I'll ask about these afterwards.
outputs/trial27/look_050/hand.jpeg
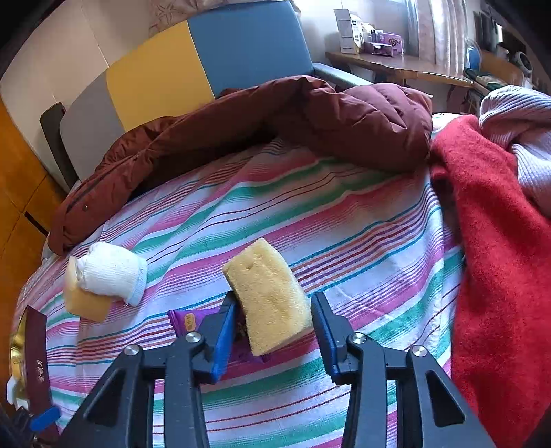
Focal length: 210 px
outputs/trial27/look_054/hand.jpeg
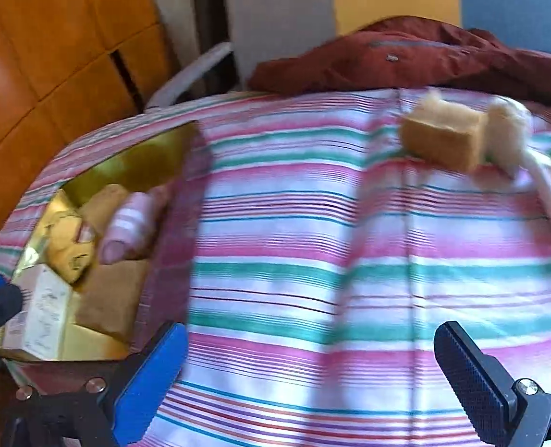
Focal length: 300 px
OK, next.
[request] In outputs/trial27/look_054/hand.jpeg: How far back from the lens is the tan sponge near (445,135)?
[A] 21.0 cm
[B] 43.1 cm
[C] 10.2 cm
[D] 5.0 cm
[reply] A
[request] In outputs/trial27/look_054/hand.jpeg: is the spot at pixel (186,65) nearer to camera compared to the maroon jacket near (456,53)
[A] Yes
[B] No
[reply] B
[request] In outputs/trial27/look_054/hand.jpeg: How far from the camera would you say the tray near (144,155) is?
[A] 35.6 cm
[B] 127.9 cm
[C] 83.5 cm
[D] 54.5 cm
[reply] A
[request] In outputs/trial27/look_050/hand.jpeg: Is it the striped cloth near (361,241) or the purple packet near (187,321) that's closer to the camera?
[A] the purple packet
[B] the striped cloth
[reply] A
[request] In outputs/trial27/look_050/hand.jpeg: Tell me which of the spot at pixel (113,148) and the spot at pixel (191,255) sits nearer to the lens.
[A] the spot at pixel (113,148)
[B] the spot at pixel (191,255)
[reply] B
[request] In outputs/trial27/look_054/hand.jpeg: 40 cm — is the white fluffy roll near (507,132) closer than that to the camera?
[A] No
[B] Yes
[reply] B
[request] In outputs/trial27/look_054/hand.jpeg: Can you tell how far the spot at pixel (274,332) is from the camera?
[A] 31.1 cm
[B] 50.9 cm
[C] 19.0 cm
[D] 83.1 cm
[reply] C
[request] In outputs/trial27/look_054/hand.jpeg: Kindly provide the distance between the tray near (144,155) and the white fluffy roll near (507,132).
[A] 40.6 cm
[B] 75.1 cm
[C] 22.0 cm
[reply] A
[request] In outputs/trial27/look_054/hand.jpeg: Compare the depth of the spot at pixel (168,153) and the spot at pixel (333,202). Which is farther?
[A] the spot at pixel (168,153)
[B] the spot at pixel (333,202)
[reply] A
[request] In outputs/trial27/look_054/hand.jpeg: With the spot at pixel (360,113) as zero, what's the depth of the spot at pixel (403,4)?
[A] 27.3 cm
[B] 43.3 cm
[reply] A
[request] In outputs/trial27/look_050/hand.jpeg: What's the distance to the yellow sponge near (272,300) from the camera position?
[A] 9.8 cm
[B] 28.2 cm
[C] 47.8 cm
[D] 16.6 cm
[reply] A
